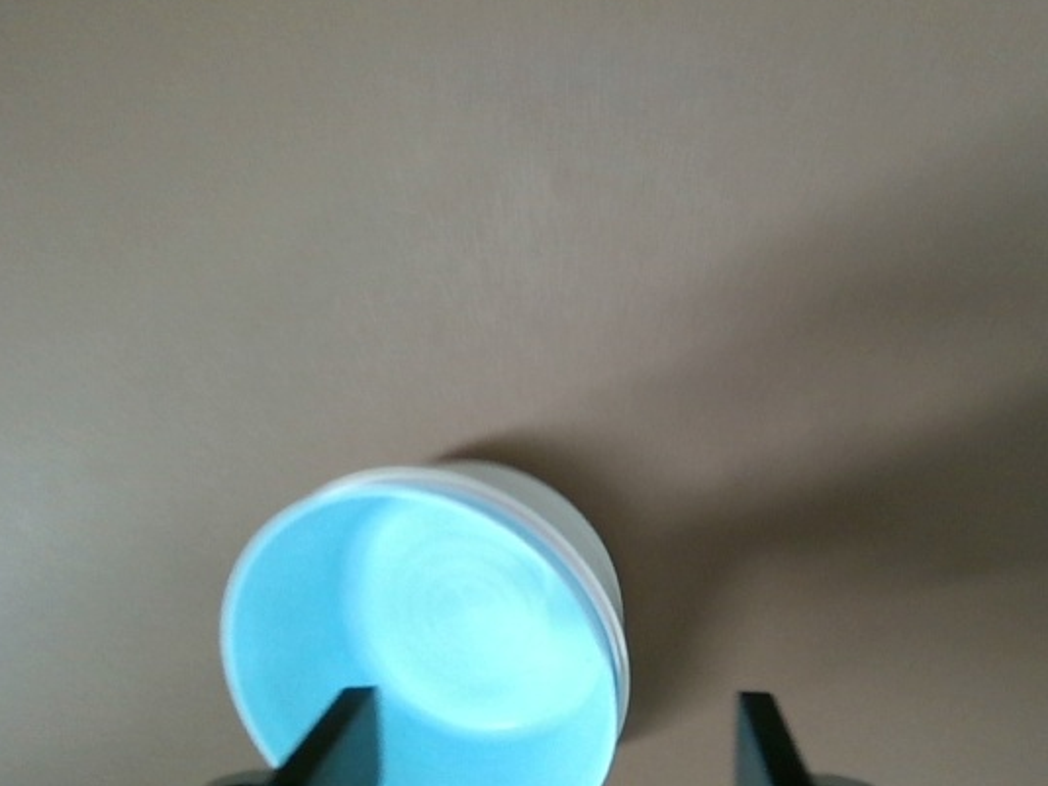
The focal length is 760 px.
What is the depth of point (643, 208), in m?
0.22
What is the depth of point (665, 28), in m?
0.21
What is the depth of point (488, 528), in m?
0.24
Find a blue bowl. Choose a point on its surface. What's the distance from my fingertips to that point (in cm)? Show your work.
Where the fingertips would meet: at (564, 720), depth ≈ 16.4 cm
Blue bowl: at (449, 587), depth ≈ 25.4 cm
Ahead = object depth − fingertip depth = 25.4 − 16.4 = 9.0 cm
Right of the fingertips ≈ -4.4 cm
Down from the fingertips ≈ -1.2 cm
Distance = √(ahead² + right² + down²) = √(9.0² + (-4.4)² + (-1.2)²) = 10.1 cm
